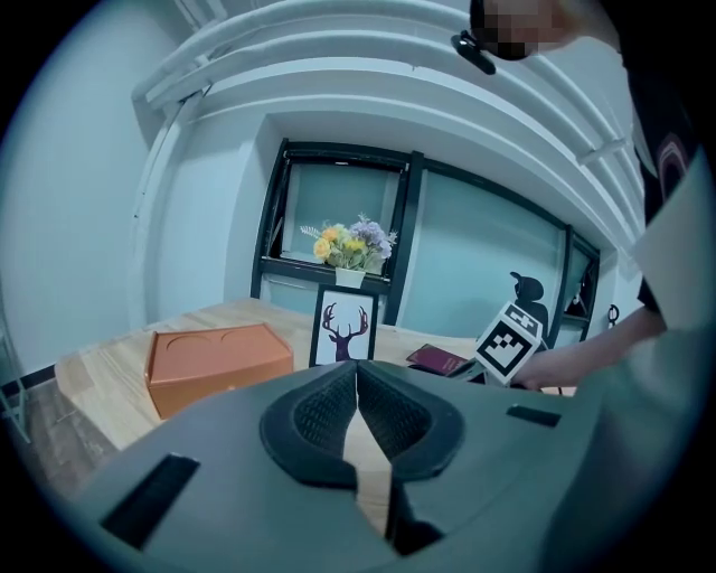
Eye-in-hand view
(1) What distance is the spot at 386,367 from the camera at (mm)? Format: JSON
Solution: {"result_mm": 95}
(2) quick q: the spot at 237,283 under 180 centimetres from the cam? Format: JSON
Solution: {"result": true}
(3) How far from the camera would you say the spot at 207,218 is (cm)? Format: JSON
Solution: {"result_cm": 73.3}
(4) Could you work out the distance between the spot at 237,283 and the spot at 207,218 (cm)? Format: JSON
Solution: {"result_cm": 41.8}
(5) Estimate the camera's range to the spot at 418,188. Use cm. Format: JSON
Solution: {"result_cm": 93.7}
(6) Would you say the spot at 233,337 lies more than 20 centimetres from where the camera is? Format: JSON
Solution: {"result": true}
